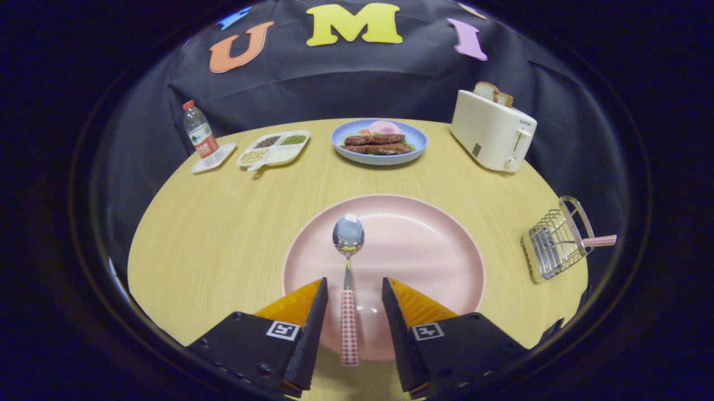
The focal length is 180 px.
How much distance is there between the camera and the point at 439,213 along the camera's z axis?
0.659ft

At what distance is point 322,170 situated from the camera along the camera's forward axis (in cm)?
30.7

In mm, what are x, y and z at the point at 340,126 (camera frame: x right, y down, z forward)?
(-49, -202, 373)

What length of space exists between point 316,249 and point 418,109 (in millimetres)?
644

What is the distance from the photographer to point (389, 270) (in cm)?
16.9

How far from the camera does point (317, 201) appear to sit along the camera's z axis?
0.816 ft

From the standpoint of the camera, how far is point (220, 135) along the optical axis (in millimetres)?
532

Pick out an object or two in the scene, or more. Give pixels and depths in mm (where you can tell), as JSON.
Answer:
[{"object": "round wooden table", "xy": [223, 234], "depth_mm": 197}, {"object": "cream toaster", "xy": [492, 130], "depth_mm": 249}, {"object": "wire cutlery holder", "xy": [552, 243]}, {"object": "water bottle", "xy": [200, 134]}, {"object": "smooth pink plate", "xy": [424, 245], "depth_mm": 190}]

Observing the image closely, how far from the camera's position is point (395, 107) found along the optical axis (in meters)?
0.55

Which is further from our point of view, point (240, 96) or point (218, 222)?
point (240, 96)

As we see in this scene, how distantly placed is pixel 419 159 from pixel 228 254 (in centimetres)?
37.7

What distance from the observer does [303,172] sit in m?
0.30

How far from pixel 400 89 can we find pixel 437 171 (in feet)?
1.43

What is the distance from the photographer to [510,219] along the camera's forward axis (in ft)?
0.71

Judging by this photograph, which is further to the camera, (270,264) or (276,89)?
(276,89)

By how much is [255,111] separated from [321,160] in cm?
47.9

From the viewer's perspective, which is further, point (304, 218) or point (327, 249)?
point (304, 218)

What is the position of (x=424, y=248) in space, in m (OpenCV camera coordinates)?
(0.069, 0.057, 0.187)
